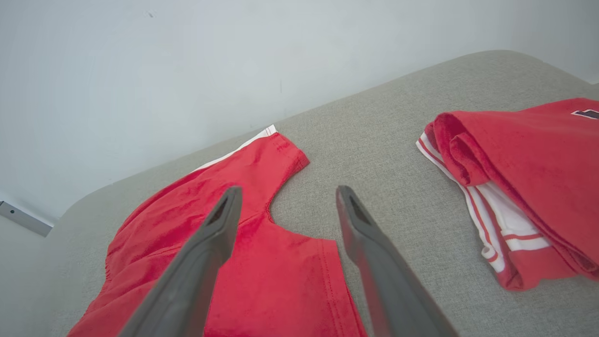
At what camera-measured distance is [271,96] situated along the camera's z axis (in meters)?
0.573

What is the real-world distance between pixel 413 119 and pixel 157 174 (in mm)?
476

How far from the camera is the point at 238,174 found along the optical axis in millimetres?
335

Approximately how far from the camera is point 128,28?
1.500ft

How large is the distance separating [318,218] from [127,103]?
57.8 centimetres

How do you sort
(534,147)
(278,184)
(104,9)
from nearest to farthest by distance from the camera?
(534,147), (278,184), (104,9)

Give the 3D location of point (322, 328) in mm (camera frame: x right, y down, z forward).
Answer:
(18, 127, 187)

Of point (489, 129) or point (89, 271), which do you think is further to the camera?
point (89, 271)

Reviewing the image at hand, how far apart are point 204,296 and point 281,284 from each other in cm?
16.4

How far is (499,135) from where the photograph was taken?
20.0cm

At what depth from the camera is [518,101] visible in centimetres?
28.7

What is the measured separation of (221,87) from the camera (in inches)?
21.67

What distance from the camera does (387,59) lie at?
525 mm

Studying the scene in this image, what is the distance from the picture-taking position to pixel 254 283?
0.758ft

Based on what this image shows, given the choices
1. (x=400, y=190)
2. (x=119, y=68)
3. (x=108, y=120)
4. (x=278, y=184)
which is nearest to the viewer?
(x=400, y=190)

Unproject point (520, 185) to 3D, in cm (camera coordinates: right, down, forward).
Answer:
(17.2, 1.4, 18.1)

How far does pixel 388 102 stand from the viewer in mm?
369

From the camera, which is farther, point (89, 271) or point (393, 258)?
point (89, 271)

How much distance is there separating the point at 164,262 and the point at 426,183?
0.304 m

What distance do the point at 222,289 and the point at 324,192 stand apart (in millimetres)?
150

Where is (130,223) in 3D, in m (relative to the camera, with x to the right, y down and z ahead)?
(-0.226, 0.073, 0.309)

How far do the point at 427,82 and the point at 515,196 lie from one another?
0.250 meters

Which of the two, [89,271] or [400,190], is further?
[89,271]
